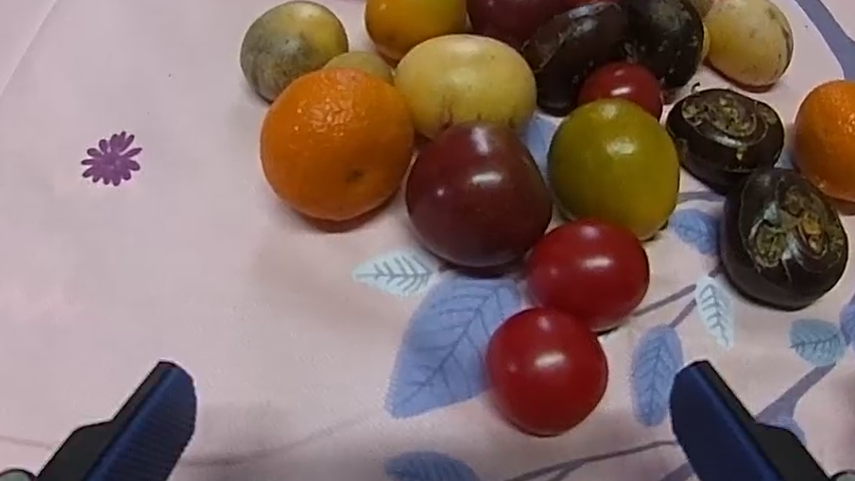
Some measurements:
Operator: Hey, how wide's the small red tomato at (x=549, y=372)? Tell me briefly.
Robot: About 2.8 centimetres.
